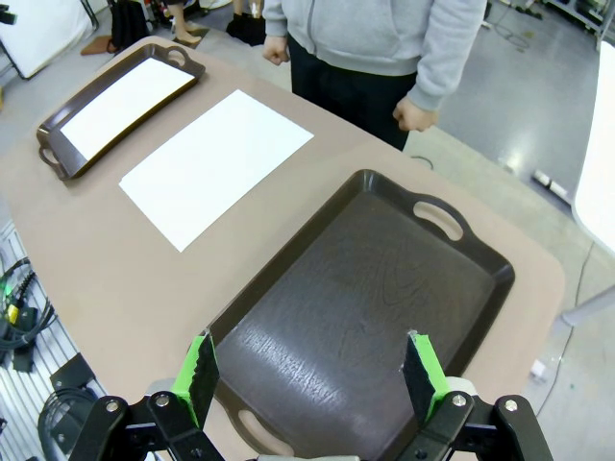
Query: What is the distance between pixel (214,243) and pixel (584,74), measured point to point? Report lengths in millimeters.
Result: around 3543 millimeters
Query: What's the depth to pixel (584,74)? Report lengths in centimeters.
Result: around 221.3 centimeters
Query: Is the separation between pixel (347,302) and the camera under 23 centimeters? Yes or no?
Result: no
